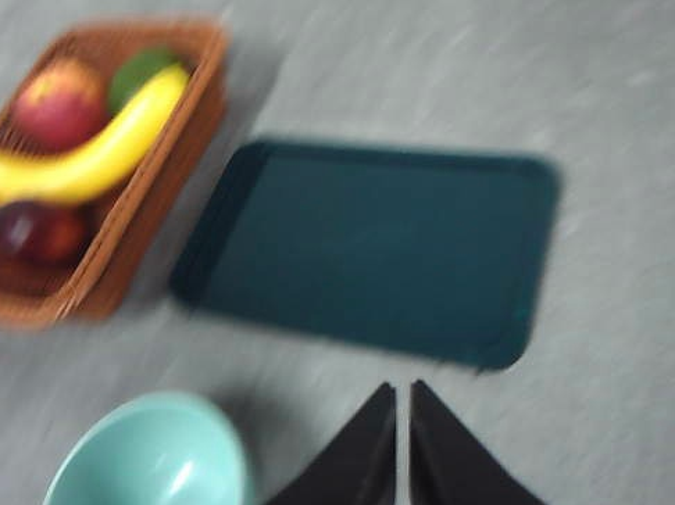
How far in front of the tool tip does the dark tray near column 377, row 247 sit along the tool axis, ignoring sideways offset? Approximately 308 mm.
The dark tray: left or right of the hand? Left.
